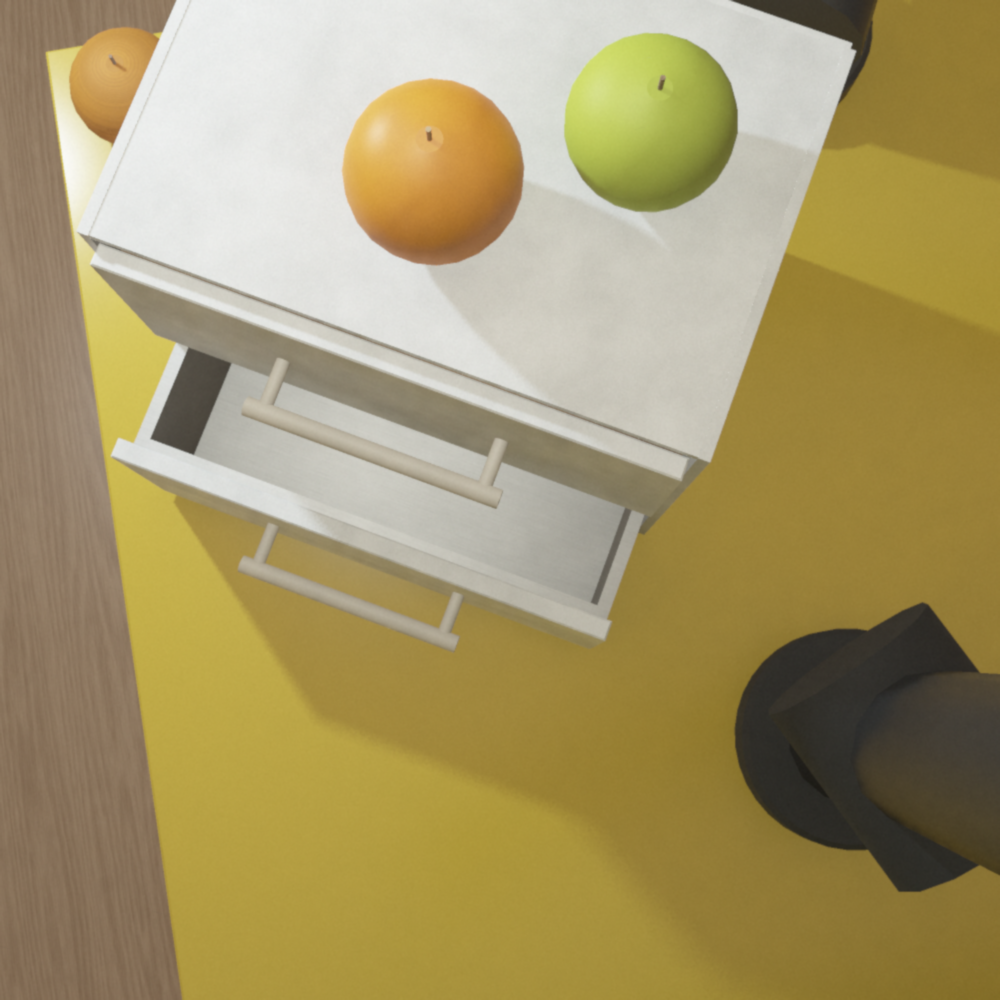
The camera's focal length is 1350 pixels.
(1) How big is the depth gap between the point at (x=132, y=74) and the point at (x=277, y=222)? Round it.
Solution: 0.24 metres
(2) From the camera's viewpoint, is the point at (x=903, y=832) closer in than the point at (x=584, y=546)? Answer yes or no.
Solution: Yes
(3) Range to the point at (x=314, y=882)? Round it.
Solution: 0.89 metres
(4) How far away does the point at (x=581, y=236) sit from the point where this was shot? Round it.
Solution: 0.66 metres
